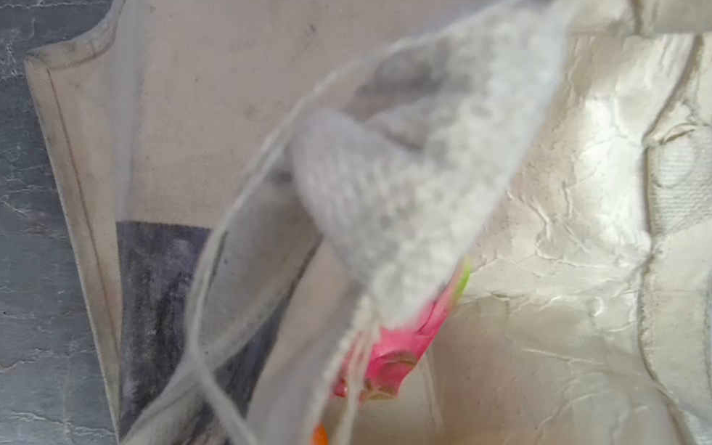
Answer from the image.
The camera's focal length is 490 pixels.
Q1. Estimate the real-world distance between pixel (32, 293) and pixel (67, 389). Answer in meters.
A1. Roughly 0.06 m

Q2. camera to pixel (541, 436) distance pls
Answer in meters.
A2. Roughly 0.30 m

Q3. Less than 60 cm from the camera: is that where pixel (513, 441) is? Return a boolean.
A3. True

